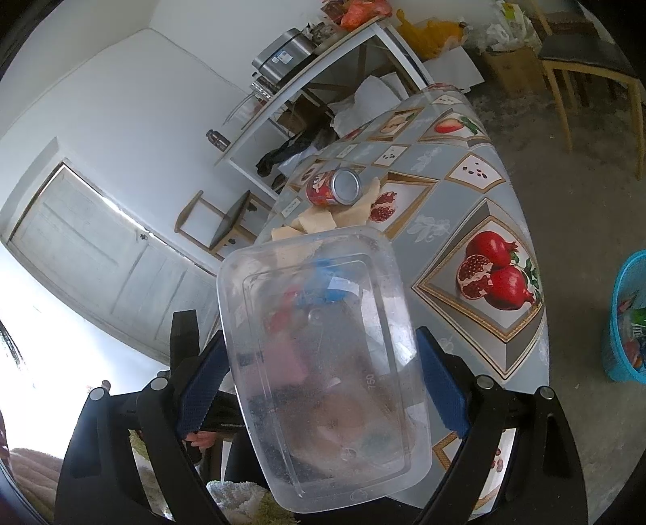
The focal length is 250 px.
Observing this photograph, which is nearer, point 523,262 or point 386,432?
point 386,432

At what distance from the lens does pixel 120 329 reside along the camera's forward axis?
1324mm

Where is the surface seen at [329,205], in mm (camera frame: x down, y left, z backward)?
(-108, -16, -433)

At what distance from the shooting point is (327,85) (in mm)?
1558

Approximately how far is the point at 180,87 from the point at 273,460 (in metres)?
2.672

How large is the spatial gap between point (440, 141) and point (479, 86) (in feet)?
4.902

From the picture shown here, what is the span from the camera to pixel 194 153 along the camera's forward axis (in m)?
1.708

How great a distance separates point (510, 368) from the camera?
0.422ft

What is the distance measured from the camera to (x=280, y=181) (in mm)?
2033

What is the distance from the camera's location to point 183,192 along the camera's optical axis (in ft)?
5.371

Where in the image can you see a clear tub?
(323, 364)

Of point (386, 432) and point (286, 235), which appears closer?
point (386, 432)

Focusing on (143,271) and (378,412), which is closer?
(378,412)

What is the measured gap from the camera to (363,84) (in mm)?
1189

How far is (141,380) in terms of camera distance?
124.9 cm

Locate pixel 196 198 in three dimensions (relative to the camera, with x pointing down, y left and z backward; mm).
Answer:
(-510, 930, -1658)

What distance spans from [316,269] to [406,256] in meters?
0.187

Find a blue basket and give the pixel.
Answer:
(628,319)

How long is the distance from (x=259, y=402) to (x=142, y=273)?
1.987m
